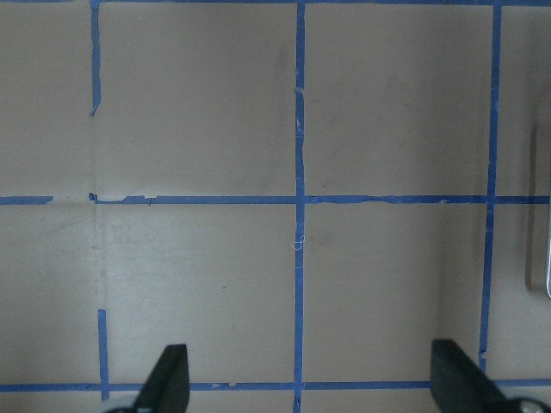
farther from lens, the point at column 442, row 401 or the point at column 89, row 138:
The point at column 89, row 138.
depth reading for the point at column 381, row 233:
50.0 cm.
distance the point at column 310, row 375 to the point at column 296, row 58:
39.6 cm.
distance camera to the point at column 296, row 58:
48.0 cm.
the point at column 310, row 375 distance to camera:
51.2 cm.
